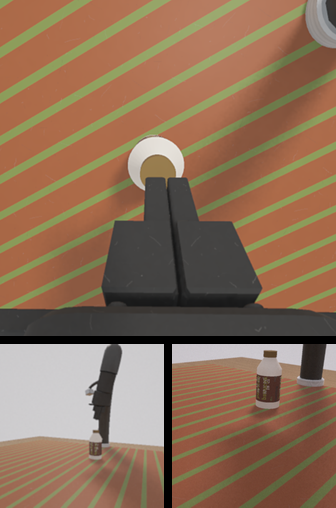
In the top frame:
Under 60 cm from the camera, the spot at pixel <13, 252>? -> Yes.
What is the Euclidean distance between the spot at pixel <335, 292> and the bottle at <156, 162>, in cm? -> 41.0 cm.
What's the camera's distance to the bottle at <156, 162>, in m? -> 0.161 m.
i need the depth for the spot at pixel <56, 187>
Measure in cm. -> 27.9 cm.
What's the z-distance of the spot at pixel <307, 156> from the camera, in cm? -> 31.0 cm.
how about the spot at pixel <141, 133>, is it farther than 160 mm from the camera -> Yes.
